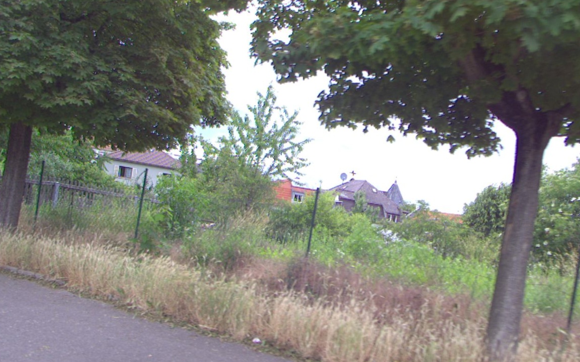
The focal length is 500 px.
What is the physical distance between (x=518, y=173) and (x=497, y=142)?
0.94m

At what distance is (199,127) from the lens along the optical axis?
914cm

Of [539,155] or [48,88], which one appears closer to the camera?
[539,155]

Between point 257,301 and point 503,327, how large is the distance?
8.97 feet

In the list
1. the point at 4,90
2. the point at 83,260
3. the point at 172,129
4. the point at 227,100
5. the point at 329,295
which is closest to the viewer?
the point at 329,295

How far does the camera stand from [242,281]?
639 centimetres

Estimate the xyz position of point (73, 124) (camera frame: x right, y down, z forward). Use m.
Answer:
(-2.86, -0.70, 6.90)

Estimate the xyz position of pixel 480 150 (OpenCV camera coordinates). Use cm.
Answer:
(200, -31, 514)

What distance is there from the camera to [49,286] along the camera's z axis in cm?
682

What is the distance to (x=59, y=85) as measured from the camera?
7.82 metres

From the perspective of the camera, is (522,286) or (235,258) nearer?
(522,286)

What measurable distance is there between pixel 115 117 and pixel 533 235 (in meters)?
5.52

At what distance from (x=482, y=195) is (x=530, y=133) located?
5890cm

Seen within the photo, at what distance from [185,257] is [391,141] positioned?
3.49 metres

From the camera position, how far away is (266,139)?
70.5 feet

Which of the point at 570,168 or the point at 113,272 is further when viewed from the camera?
the point at 570,168

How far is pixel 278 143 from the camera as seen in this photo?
2022cm

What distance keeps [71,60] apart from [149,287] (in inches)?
113

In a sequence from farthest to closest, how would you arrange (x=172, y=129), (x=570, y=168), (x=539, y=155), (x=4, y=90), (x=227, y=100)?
(x=570, y=168), (x=227, y=100), (x=172, y=129), (x=4, y=90), (x=539, y=155)

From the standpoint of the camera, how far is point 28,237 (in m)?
7.93

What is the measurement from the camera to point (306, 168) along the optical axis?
1982cm

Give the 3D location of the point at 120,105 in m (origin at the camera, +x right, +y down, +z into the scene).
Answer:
(-2.24, -0.95, 6.91)

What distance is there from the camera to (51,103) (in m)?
6.60
